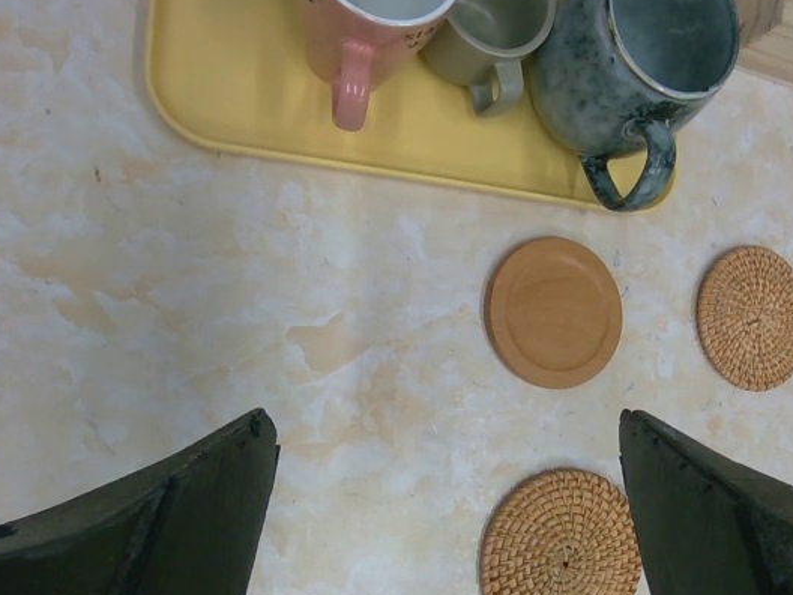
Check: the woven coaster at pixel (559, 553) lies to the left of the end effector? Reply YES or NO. NO
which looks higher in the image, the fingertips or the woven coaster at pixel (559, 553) In the image, the fingertips appear higher than the woven coaster at pixel (559, 553).
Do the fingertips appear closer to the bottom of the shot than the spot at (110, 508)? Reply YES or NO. NO.
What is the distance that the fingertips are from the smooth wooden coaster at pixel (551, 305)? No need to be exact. 8 in in a straight line.
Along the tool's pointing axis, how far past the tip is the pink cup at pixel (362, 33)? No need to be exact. Estimated 7 in.
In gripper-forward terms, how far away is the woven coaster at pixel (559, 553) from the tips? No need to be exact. 2 in.
